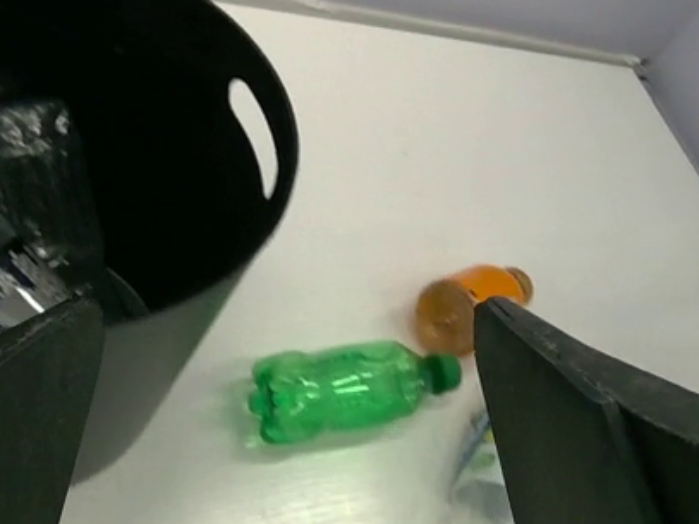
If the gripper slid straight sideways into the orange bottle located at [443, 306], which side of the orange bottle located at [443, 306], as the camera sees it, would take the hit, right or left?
left

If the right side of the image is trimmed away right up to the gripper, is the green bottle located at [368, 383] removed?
yes

